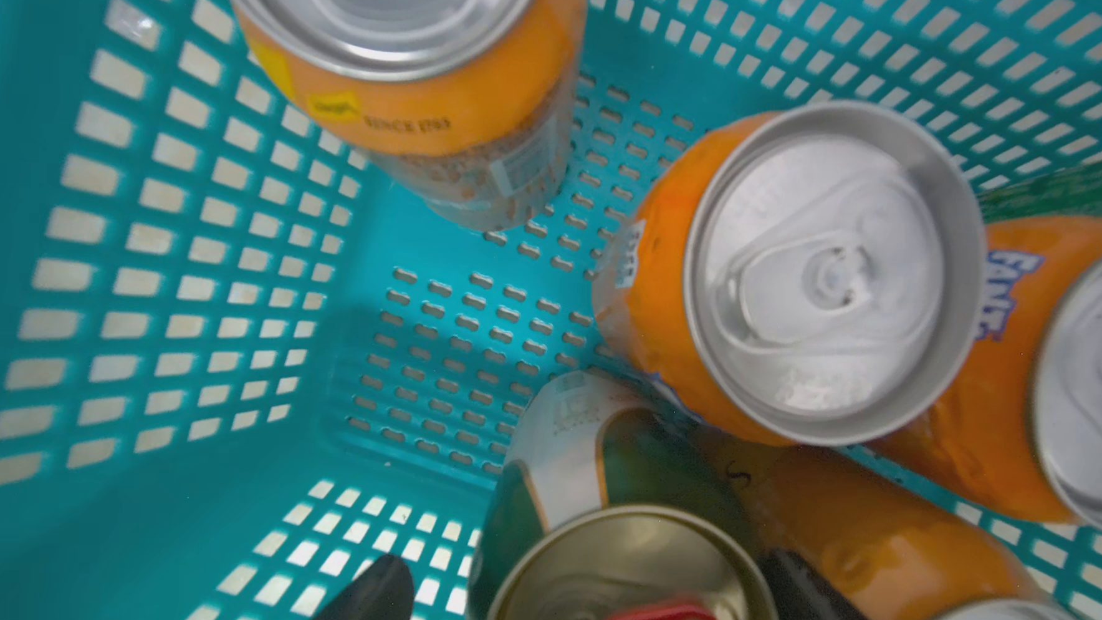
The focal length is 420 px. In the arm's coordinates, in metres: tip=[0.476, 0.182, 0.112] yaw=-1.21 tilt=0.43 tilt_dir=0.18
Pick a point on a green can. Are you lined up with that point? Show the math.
Green can: at (616, 530)
Where the gripper would land: (592, 562)
Gap right in the picture: about 0.002 m
Gap up in the picture: about 0.015 m
Picture right, in the arm's axes = (cos(yaw), sin(yaw)) = (cos(-1.21), sin(-1.21)) = (0.353, -0.936)
Picture up, in the arm's axes = (-sin(yaw), cos(yaw)) = (0.936, 0.353)
Move = gap right * picture right + gap up * picture up = 0.002 * (0.353, -0.936) + 0.015 * (0.936, 0.353) = (0.015, 0.003) m
Goal = tip + move = (0.476, 0.182) + (0.015, 0.003) = (0.491, 0.185) m
Length of the move = sqrt(0.015^2 + 0.003^2) = 0.015 m
Lined up (within 0.02 m)? 0.015 < 0.02, so yes
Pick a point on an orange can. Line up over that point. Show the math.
Orange can: at (1056, 434)
Where the gripper would land: (592, 562)
Gap right in the picture: about 0.087 m
Gap up in the picture: about 0.032 m
Picture right, in the arm's axes = (cos(yaw), sin(yaw)) = (cos(-1.21), sin(-1.21)) = (0.353, -0.936)
Picture up, in the arm's axes = (-sin(yaw), cos(yaw)) = (0.936, 0.353)
Move = gap right * picture right + gap up * picture up = 0.087 * (0.353, -0.936) + 0.032 * (0.936, 0.353) = (0.061, -0.070) m
Goal = tip + move = (0.476, 0.182) + (0.061, -0.070) = (0.537, 0.112) m
Length of the move = sqrt(0.061^2 + (-0.070)^2) = 0.093 m
Lined up to begin with (within 0.02 m)? 0.093 >= 0.02, so no
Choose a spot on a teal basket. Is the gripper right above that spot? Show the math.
Teal basket: at (280, 356)
Where the gripper would land: (592, 562)
Gap right in the picture: about -0.111 m
Gap up in the picture: about 0.034 m
Picture right, in the arm's axes = (cos(yaw), sin(yaw)) = (cos(-1.21), sin(-1.21)) = (0.353, -0.936)
Picture up, in the arm's axes = (-sin(yaw), cos(yaw)) = (0.936, 0.353)
Move = gap right * picture right + gap up * picture up = -0.111 * (0.353, -0.936) + 0.034 * (0.936, 0.353) = (-0.007, 0.116) m
Goal = tip + move = (0.476, 0.182) + (-0.007, 0.116) = (0.469, 0.298) m
Length of the move = sqrt((-0.007)^2 + 0.116^2) = 0.116 m
Lined up (within 0.02 m)? 0.116 >= 0.02, so no
